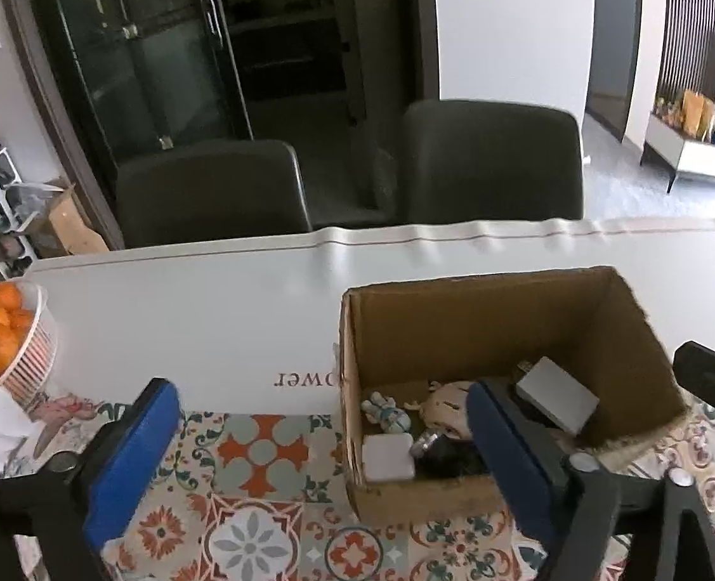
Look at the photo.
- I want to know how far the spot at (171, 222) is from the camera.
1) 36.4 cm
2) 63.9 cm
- 2)
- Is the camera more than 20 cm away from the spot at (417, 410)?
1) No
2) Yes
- 2)
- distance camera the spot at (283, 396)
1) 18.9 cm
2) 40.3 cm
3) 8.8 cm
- 2)
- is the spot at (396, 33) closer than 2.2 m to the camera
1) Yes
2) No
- 1)
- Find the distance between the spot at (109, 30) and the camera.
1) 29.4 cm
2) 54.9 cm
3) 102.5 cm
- 3)
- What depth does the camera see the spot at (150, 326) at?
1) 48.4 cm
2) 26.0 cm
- 1)
